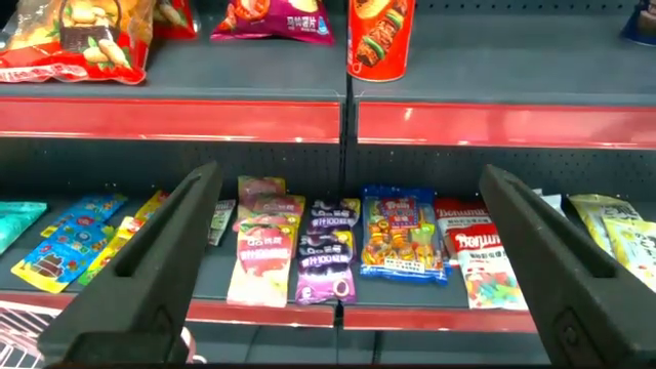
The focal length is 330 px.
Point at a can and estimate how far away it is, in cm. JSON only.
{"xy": [379, 16], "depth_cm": 31.4}
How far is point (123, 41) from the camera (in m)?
0.35
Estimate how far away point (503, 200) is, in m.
0.11
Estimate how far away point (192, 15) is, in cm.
46.9
